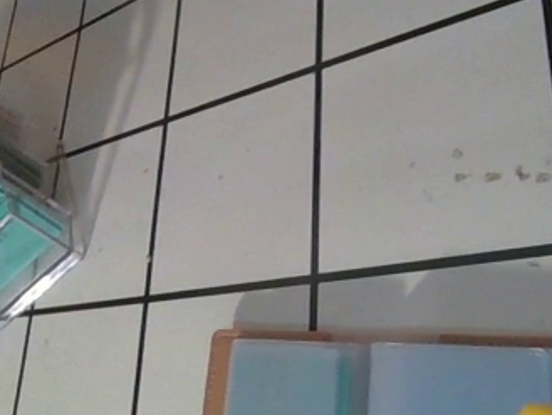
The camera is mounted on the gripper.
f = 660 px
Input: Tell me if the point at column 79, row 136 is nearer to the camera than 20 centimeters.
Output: Nope
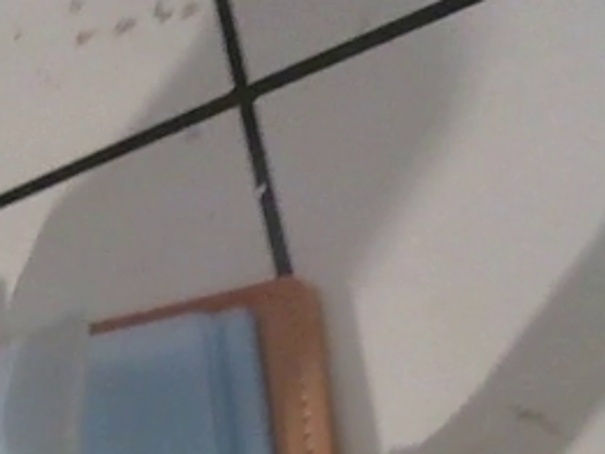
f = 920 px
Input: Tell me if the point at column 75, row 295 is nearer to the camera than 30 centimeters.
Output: Yep
